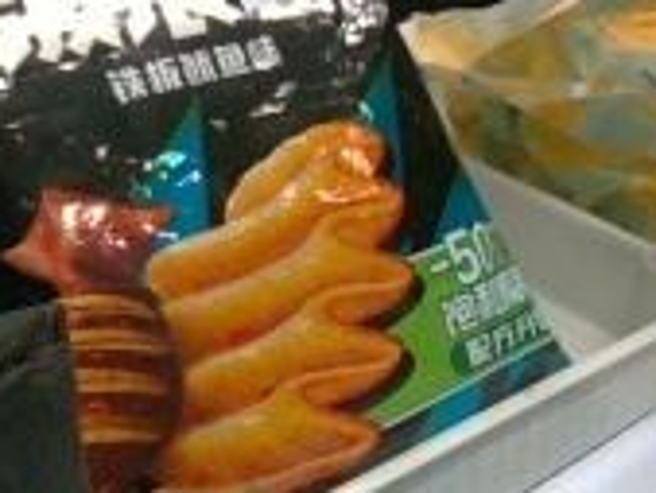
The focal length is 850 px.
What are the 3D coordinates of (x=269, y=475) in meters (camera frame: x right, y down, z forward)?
(-0.013, 0.051, 0.186)

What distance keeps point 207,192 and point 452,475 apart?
0.284 ft

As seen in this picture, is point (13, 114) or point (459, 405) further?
point (459, 405)

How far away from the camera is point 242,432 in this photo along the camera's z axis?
18.6 centimetres

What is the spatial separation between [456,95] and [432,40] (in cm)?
3.4

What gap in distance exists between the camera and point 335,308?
19.9cm

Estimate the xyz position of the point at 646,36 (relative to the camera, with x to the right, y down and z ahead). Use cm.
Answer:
(12.0, -7.9, 31.4)

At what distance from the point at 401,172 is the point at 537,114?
0.355 ft

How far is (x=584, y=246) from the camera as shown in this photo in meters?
0.275

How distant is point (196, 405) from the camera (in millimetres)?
186

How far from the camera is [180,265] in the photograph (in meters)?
0.189

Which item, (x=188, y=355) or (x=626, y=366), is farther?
(x=626, y=366)

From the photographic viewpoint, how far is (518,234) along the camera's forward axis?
0.983 ft

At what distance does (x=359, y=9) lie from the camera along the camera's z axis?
212mm

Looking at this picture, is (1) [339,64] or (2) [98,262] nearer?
(2) [98,262]

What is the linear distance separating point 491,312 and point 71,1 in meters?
0.121

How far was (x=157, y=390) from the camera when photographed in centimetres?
18.4

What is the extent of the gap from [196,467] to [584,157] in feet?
0.605

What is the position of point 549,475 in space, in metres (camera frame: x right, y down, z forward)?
(0.061, 0.063, 0.223)

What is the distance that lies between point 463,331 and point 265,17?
0.292 ft

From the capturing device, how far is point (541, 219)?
28.8cm
